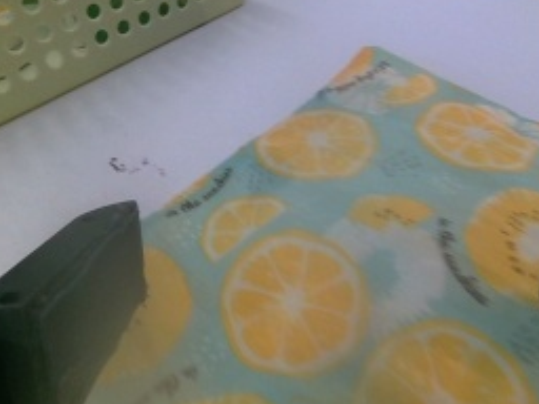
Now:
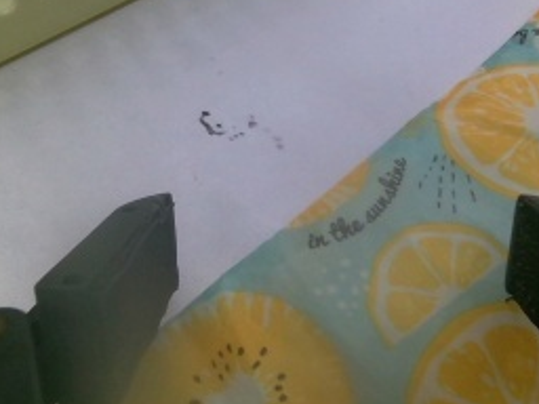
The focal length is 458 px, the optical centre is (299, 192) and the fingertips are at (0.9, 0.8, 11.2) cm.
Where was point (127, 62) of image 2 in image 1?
[60, 132]
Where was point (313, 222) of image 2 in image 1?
[171, 206]
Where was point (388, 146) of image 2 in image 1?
[223, 162]
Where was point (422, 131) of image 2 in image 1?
[244, 152]
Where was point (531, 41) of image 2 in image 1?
[325, 96]
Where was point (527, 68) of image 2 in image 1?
[316, 111]
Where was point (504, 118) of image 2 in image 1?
[295, 139]
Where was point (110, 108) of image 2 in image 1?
[48, 161]
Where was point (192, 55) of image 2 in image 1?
[106, 125]
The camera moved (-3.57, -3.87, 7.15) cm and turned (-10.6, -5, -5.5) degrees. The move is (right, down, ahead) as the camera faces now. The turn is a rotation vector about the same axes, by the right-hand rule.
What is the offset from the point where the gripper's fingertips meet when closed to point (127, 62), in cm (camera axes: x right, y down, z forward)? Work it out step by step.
Same point in image 1: (60, 132)
Lens distortion: small
With the camera's turn undone = (60, 132) rotated by (10.6, 5, 5.5) degrees = (110, 26)
Shift in y = 26 − 62 = -36 px
Pixels from centre = 26 − 192 = -166 px
Depth = (focal length × move down − pixels from centre × move ahead) ÷ shift = (458 × (-3.87) − (-166) × 7.15) ÷ (-36) = (-1772.46 − (-1186.9)) ÷ (-36) = -585.56 ÷ (-36) = 16.3 cm
Right of the camera = (x − centre x) × depth ÷ focal length = (127 − 299) × 16.3 ÷ 458 = -6.1 cm
Down from the camera = (y − centre y) × depth ÷ focal length = (62 − 192) × 16.3 ÷ 458 = -4.6 cm
Offset = (right, down, depth) − fingertips = (-6.1, -4.6, 16.3) − (0.9, 0.8, 11.2) = (-7.0, -5.4, 5.1) cm
Between the fingers? no
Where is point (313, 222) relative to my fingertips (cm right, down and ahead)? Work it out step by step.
Same point in image 1: (171, 206)
Lens distortion: small
With the camera's turn undone = (171, 206) rotated by (10.6, 5, 5.5) degrees = (215, 111)
Shift in y = 111 − 222 = -111 px
Pixels from centre = 111 − 192 = -81 px
Depth = (focal length × move down − pixels from centre × move ahead) ÷ shift = (458 × (-3.87) − (-81) × 7.15) ÷ (-111) = (-1772.46 − (-579.15)) ÷ (-111) = -1193.31 ÷ (-111) = 10.8 cm
Right of the camera = (x − centre x) × depth ÷ focal length = (313 − 299) × 10.8 ÷ 458 = 0.3 cm
Down from the camera = (y − centre y) × depth ÷ focal length = (222 − 192) × 10.8 ÷ 458 = 0.7 cm
Offset = (right, down, depth) − fingertips = (0.3, 0.7, 10.8) − (0.9, 0.8, 11.2) = (-0.6, -0.1, -0.4) cm
Between the fingers? yes
